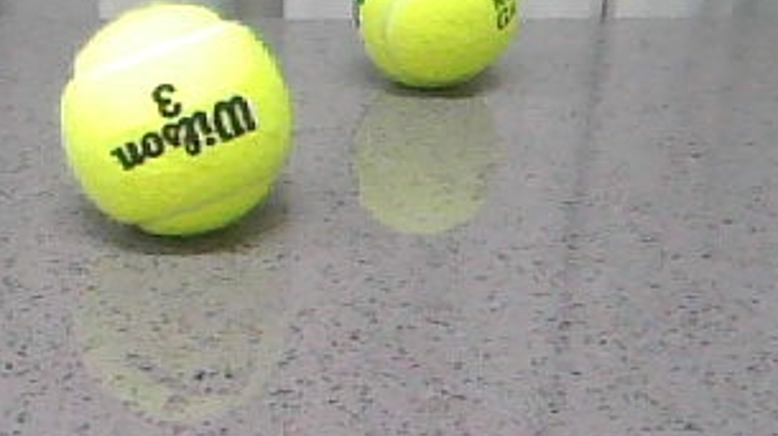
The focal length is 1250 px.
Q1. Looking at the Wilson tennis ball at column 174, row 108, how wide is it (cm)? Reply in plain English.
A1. The Wilson tennis ball at column 174, row 108: about 6.9 centimeters.

